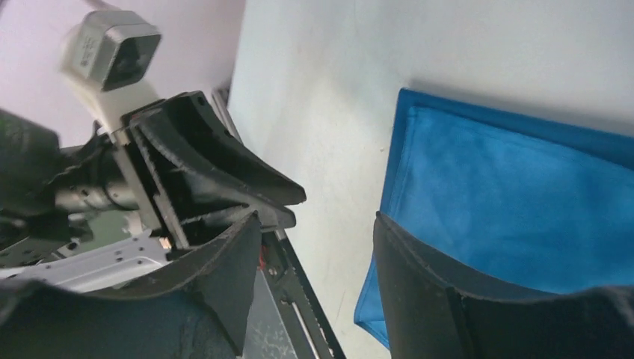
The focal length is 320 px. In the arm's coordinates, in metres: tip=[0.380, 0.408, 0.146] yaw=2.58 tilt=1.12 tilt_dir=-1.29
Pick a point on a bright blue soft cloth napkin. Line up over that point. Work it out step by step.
Bright blue soft cloth napkin: at (509, 187)
Where the gripper would land: (472, 180)
Error right in the image ~ 0.024 m
Error up in the image ~ 0.001 m
Image right, in the arm's axes = (cos(yaw), sin(yaw)) = (cos(2.58), sin(2.58)) = (-0.846, 0.533)
Image up, in the arm's axes = (-sin(yaw), cos(yaw)) = (-0.533, -0.846)
Move = error right * image right + error up * image up = 0.024 * (-0.846, 0.533) + 0.001 * (-0.533, -0.846) = (-0.021, 0.012) m
Target = tip + move = (0.380, 0.408) + (-0.021, 0.012) = (0.359, 0.420) m
Length of the move = sqrt((-0.021)**2 + 0.012**2) = 0.024 m
Lined up already (within 0.02 m)? 0.024 >= 0.02, so no
